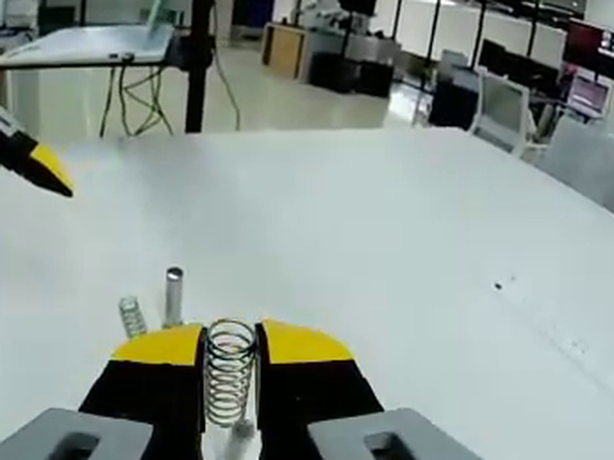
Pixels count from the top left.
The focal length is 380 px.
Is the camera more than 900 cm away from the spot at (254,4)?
No
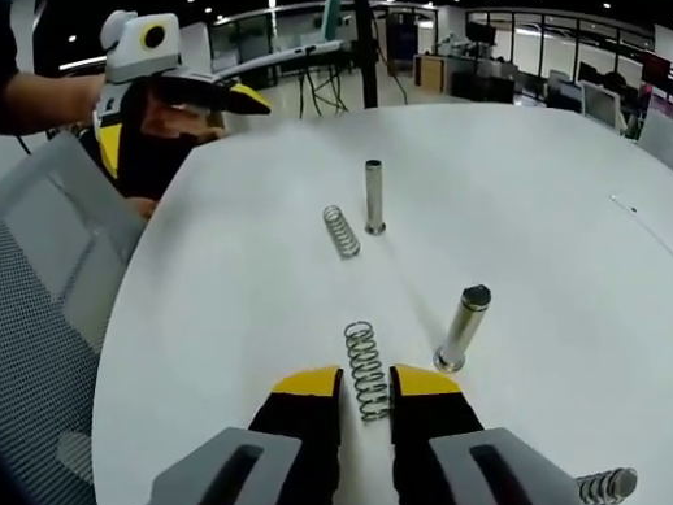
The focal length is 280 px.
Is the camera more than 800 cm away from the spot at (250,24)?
No
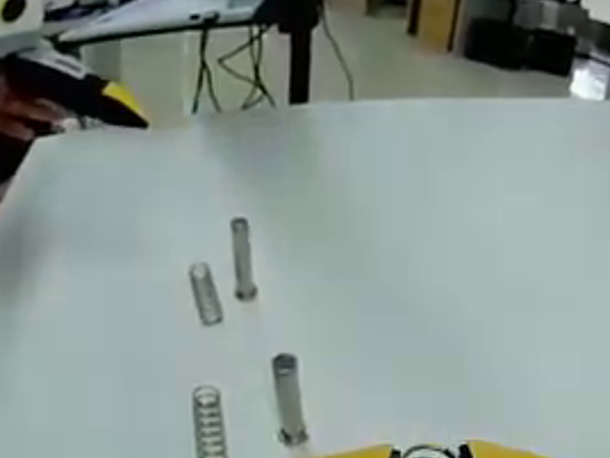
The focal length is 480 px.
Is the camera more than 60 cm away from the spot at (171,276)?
No
